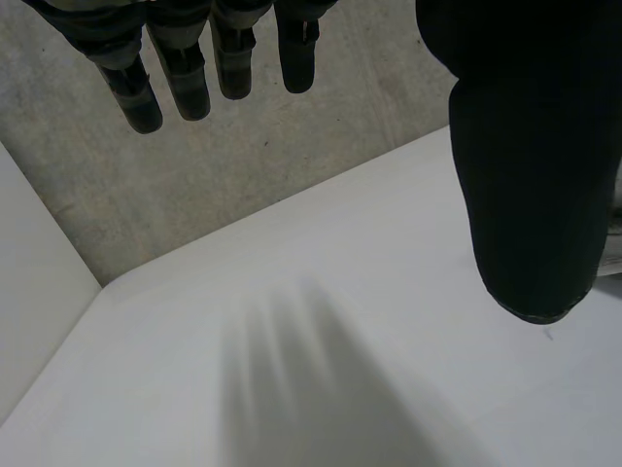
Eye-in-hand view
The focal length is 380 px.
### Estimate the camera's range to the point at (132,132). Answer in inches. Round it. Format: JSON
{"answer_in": 23}

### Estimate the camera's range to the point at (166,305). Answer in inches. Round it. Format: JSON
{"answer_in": 18}

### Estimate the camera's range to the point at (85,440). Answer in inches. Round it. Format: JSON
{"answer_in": 11}

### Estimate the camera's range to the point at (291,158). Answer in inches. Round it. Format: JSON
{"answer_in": 26}

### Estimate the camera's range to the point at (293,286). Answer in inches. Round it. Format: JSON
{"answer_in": 16}

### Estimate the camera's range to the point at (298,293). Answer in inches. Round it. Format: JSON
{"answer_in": 15}

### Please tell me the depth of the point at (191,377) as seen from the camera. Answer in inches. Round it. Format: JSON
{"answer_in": 12}

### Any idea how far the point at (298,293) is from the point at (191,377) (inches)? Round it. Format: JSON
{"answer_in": 5}

